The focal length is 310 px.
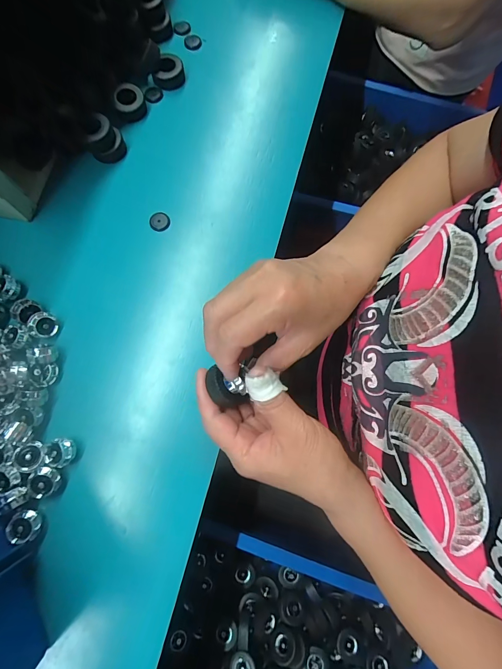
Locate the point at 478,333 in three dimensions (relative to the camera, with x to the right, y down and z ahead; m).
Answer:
(0.127, -0.001, 0.176)

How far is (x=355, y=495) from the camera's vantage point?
224mm

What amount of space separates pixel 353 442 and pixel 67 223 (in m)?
0.382

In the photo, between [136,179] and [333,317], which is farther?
[136,179]

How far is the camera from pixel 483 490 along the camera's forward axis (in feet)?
0.540

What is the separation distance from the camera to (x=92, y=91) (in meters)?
0.365

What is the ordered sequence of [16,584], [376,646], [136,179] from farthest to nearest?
[376,646] → [136,179] → [16,584]

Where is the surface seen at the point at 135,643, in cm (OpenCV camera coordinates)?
(-10.7, 28.6, 29.1)

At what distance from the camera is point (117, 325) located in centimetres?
32.2

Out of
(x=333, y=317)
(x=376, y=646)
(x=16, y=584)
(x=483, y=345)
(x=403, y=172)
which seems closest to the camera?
(x=483, y=345)

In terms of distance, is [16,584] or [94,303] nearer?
[16,584]

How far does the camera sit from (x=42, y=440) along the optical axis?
284 millimetres

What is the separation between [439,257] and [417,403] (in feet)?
0.318

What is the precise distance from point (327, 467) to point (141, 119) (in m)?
0.435

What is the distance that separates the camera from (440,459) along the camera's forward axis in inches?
7.25

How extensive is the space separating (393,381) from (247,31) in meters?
0.498

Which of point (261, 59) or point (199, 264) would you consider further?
point (261, 59)

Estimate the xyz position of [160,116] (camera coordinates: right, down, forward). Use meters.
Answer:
(-0.111, -0.267, 0.385)

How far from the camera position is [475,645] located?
0.216 meters

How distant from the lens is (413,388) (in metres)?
0.211

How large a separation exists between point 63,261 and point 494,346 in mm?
392

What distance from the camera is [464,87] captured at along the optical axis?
62.9 centimetres

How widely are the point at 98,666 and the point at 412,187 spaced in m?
0.500
